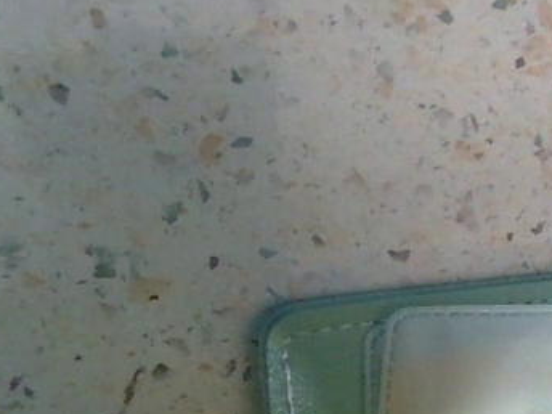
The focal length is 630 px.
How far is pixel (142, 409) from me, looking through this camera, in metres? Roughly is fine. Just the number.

0.08

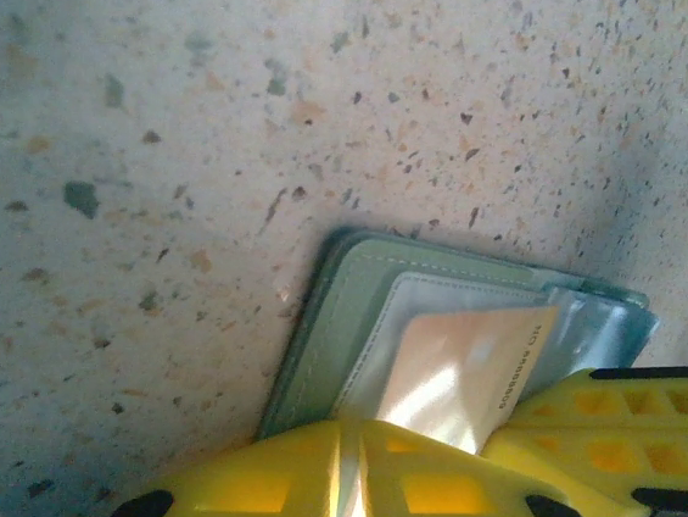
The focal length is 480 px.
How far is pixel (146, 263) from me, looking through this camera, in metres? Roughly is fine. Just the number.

0.06

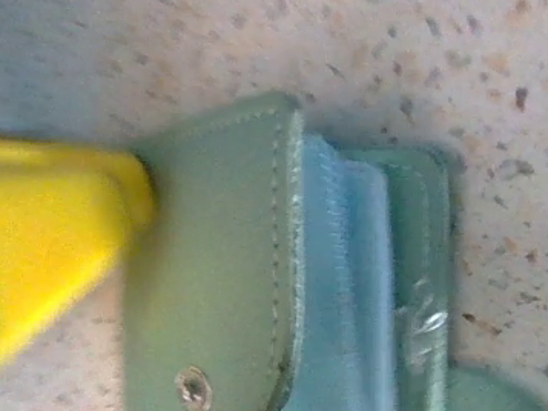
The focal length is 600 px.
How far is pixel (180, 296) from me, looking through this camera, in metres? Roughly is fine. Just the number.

0.13

